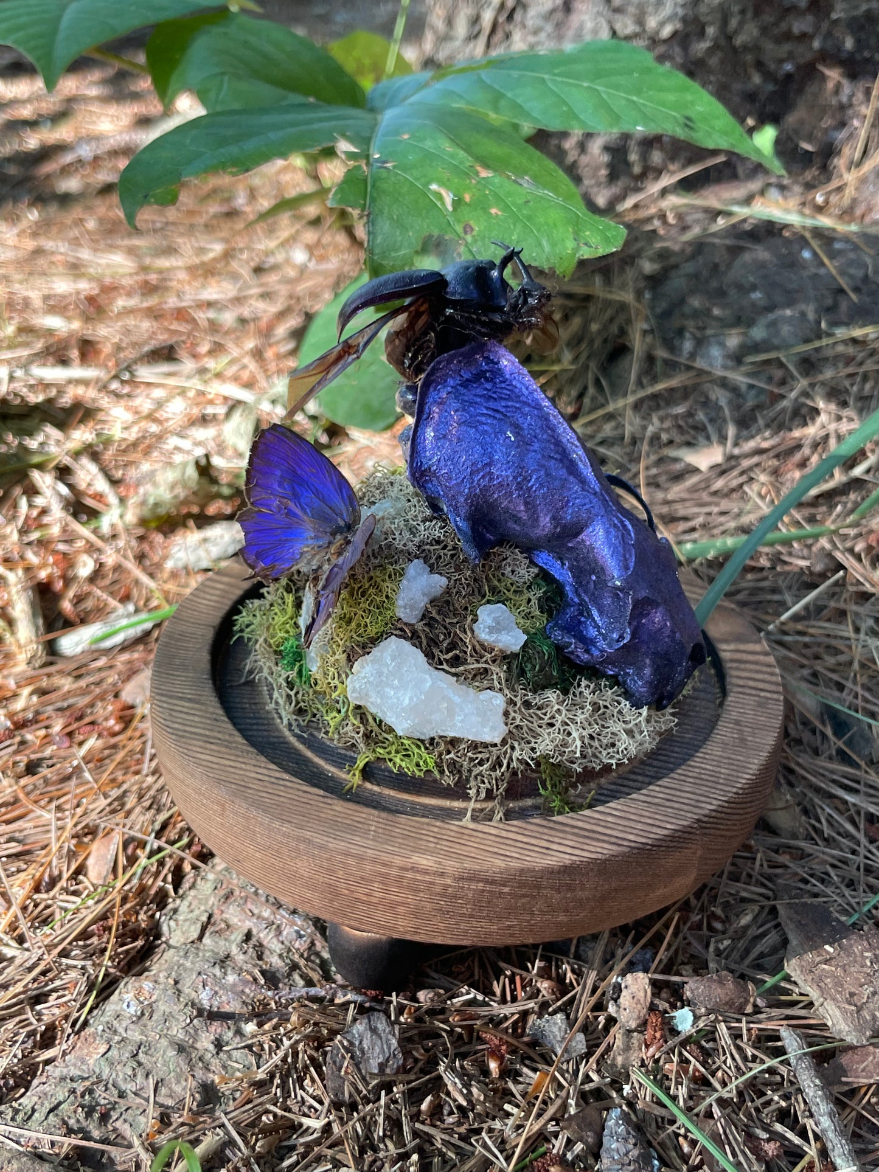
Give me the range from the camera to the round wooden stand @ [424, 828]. 12.1 in.
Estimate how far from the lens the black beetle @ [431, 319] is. 12.9 in.
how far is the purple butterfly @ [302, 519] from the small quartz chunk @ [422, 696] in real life 2.5 in.
